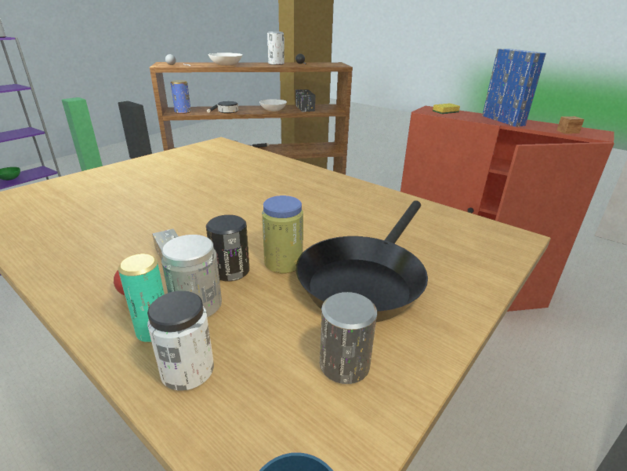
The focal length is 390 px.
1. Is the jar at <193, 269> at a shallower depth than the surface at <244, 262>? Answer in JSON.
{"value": true}
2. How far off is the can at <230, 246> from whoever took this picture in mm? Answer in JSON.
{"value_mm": 713}
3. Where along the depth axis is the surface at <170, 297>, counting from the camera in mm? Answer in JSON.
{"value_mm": 520}
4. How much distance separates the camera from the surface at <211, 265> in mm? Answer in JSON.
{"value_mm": 626}
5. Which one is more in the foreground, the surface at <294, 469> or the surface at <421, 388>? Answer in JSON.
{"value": "surface at <294, 469>"}
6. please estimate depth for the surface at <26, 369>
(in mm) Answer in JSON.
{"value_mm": 1392}
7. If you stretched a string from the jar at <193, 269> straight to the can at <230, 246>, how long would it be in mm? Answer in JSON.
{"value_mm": 118}
